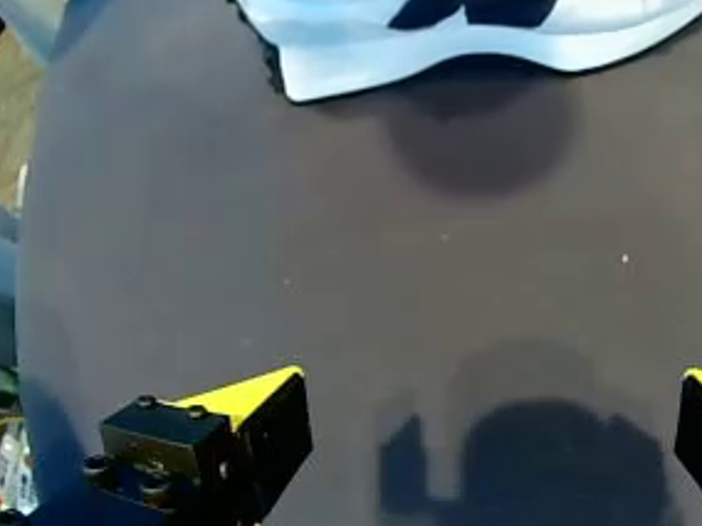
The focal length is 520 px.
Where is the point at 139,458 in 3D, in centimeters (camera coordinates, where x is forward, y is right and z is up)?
(8.2, -3.9, -3.4)

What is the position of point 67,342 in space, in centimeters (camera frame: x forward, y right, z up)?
(31.3, -19.4, -5.8)

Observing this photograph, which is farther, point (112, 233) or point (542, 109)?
point (112, 233)

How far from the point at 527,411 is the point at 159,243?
0.225 m

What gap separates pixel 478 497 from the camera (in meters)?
0.216

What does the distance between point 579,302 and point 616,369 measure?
0.036 meters

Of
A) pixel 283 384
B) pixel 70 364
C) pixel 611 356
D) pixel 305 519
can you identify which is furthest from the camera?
pixel 70 364

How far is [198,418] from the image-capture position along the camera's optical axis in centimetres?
8.8

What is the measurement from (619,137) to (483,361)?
132 mm

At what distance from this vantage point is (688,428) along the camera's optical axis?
3.85 inches

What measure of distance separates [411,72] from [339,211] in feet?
0.277

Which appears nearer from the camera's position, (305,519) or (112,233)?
(305,519)

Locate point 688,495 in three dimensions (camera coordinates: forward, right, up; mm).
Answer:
(183, 142, -113)

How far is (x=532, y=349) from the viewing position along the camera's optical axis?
8.76 inches

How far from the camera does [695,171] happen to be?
213 mm

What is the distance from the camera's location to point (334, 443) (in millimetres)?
242

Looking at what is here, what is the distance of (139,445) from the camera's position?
81 millimetres

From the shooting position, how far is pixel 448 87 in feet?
0.875

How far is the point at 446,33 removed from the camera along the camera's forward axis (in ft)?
0.800

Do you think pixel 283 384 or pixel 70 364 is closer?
pixel 283 384

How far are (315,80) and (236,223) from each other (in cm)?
9.0

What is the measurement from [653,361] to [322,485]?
167 mm

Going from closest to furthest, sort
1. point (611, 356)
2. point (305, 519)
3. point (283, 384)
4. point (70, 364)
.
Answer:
1. point (283, 384)
2. point (611, 356)
3. point (305, 519)
4. point (70, 364)
